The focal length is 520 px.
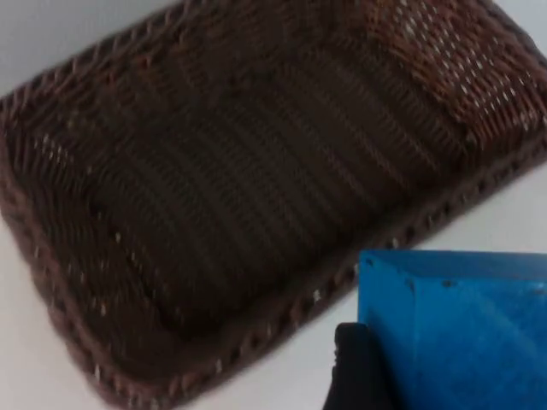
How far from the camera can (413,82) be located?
0.354m

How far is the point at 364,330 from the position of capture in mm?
109

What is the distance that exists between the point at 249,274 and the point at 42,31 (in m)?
0.173

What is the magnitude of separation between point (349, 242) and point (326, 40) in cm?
14.7

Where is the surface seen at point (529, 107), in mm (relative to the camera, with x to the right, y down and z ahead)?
(142, -60, 298)

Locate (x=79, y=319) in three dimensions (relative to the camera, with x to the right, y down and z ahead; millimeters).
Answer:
(-92, 49, 246)

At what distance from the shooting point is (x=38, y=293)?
257 millimetres

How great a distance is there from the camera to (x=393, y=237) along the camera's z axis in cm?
26.3

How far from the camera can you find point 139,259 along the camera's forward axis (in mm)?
316

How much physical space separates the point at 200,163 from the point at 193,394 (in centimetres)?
15.3

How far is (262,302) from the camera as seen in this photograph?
0.999 feet

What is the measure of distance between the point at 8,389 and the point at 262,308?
0.506 feet

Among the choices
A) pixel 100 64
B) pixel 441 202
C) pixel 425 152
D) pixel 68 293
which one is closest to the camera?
pixel 68 293

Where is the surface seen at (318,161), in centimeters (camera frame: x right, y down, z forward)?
(2.7, -3.4, 33.6)

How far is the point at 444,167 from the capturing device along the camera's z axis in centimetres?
33.3

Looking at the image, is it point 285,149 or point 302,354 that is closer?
point 302,354

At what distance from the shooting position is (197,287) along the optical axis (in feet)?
1.020

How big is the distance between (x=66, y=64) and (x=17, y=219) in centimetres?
8.8

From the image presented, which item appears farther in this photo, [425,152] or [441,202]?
[425,152]

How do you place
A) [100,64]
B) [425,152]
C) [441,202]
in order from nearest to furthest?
1. [441,202]
2. [100,64]
3. [425,152]

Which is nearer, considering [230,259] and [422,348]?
[422,348]

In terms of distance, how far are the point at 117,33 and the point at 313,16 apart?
0.129m

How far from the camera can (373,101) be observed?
352mm
